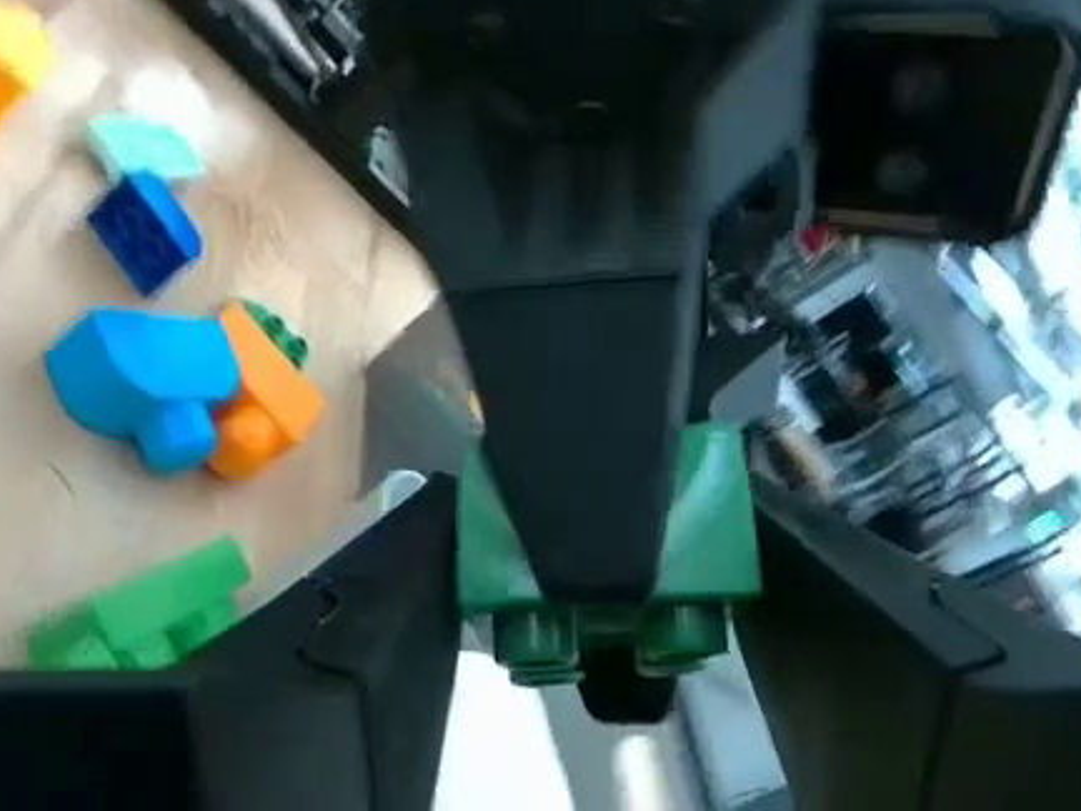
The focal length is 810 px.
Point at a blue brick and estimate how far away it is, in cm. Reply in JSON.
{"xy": [143, 226], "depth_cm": 35.4}
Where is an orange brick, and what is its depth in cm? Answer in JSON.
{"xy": [266, 421], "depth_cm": 33.8}
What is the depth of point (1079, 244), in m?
4.129
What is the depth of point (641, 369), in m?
0.089
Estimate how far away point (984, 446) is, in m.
4.651
